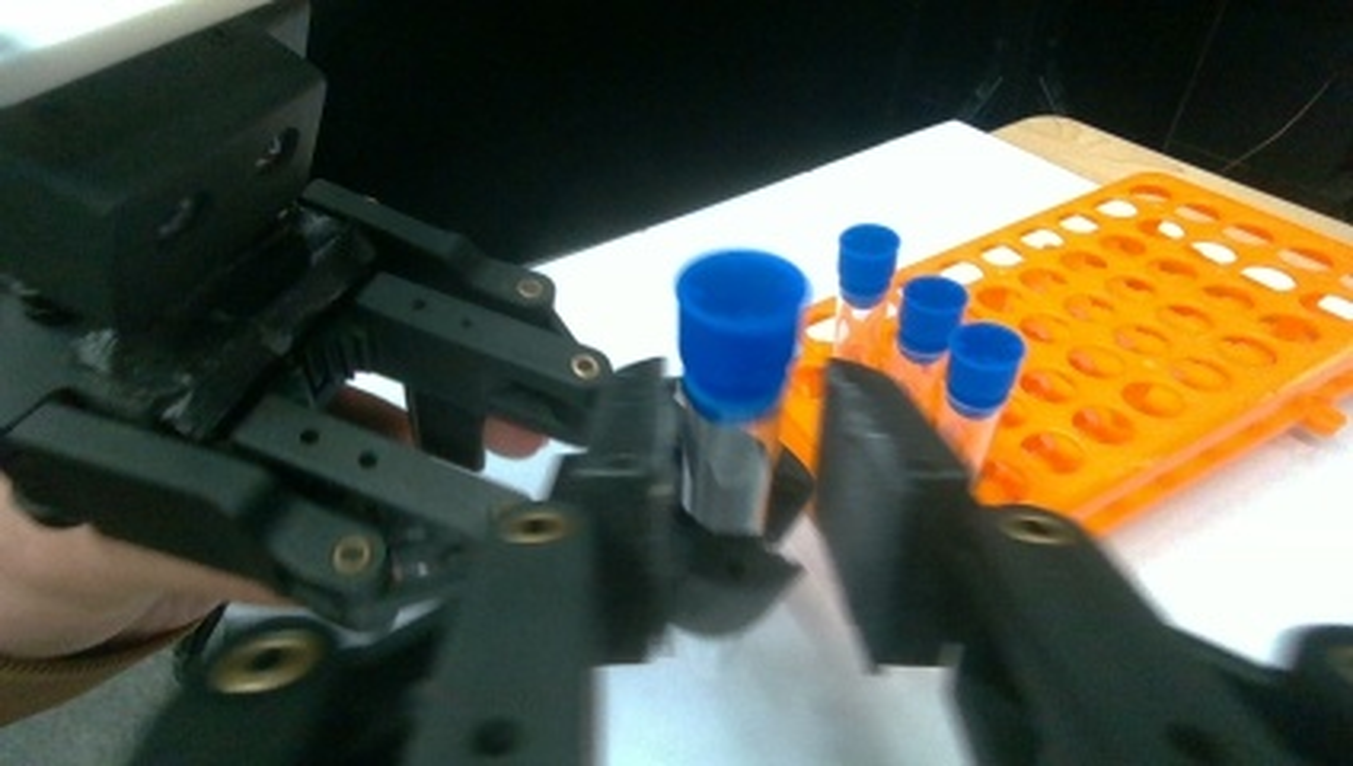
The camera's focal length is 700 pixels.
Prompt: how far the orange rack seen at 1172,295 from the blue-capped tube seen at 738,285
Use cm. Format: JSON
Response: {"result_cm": 27.1}

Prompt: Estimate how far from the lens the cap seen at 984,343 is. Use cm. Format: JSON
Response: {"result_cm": 15.7}

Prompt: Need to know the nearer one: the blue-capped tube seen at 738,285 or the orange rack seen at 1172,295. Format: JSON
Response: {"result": "blue-capped tube"}

